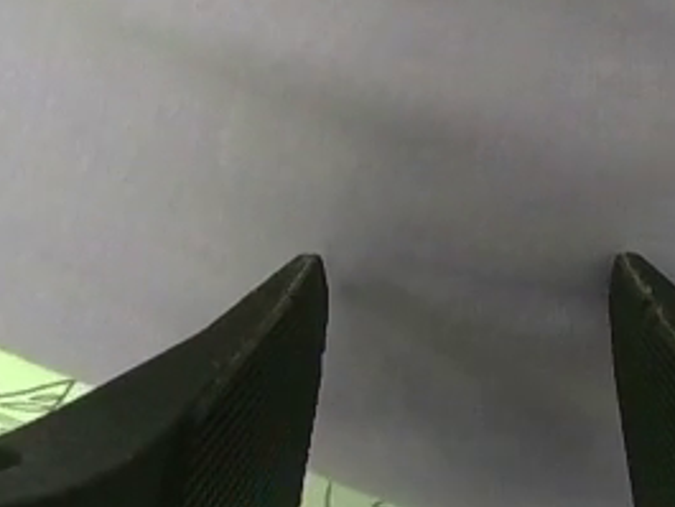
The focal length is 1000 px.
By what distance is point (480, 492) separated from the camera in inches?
6.80

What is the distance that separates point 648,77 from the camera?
0.137 meters

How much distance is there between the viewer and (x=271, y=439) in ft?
0.373

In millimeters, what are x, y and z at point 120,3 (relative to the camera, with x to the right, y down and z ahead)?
(-34, -39, 159)

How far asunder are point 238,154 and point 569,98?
54mm

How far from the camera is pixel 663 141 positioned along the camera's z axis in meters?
0.140

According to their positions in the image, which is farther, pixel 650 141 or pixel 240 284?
pixel 240 284

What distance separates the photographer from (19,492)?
6.8 centimetres

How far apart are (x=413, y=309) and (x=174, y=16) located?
60 mm

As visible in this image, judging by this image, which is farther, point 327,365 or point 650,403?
point 327,365

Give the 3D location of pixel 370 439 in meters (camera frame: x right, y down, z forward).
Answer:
(0.006, 0.031, 0.175)

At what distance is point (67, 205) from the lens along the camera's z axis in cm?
17.6

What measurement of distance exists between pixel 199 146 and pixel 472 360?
56mm

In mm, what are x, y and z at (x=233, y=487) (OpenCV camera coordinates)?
(-9, 22, 98)

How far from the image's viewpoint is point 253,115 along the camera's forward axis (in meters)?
0.159

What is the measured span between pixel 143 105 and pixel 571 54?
6.9 centimetres

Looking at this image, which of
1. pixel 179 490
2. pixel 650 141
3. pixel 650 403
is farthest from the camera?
pixel 650 141

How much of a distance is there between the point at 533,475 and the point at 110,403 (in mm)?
93

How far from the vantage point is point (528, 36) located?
0.461ft

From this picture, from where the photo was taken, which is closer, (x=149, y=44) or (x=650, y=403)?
(x=650, y=403)

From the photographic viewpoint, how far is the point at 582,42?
5.44 inches

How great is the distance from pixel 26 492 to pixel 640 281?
0.085 meters

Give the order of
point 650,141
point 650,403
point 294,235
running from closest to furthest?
1. point 650,403
2. point 650,141
3. point 294,235
